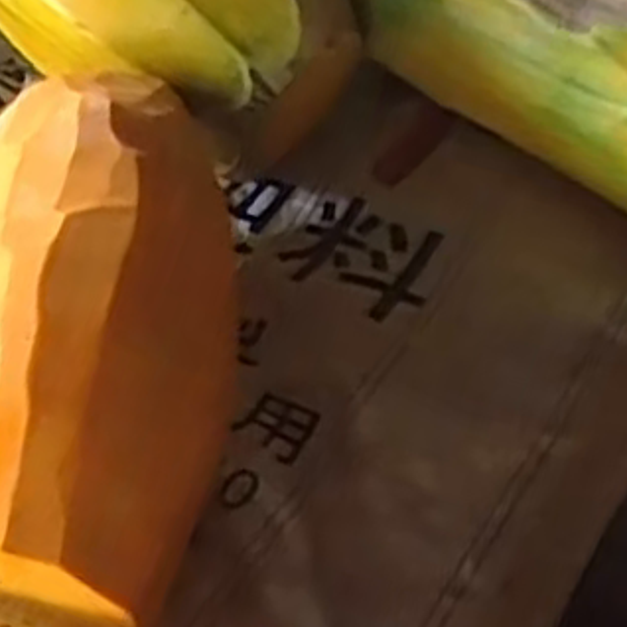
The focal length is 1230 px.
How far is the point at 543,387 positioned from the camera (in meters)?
0.542

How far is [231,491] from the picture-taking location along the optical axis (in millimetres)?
499

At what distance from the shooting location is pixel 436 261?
57.8 centimetres

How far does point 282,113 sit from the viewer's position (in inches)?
21.89

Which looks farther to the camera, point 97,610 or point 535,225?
point 535,225

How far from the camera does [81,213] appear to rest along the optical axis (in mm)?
443

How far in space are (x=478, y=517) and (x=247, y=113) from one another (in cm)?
20.3

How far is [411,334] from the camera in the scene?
548 mm

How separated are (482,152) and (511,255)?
73 mm

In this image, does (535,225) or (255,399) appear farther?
(535,225)

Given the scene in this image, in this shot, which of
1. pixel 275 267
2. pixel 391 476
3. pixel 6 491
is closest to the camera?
pixel 6 491

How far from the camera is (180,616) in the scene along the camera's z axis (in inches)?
18.14

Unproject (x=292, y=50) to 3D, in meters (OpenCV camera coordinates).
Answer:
(-0.010, -0.116, 0.556)

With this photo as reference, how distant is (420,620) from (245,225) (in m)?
0.227

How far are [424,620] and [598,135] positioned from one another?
0.238m

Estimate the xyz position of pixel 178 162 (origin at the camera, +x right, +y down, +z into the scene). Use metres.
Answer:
(-0.055, -0.061, 0.498)

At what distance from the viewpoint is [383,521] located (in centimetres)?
49.1

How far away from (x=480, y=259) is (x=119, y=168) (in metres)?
0.188

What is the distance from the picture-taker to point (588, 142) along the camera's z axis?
57.6 centimetres

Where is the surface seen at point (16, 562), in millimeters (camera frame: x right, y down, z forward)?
(-93, 78, 375)

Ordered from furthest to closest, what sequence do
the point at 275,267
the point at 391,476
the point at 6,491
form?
the point at 275,267 → the point at 391,476 → the point at 6,491

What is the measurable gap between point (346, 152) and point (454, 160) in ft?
0.174

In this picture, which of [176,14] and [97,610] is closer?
[97,610]
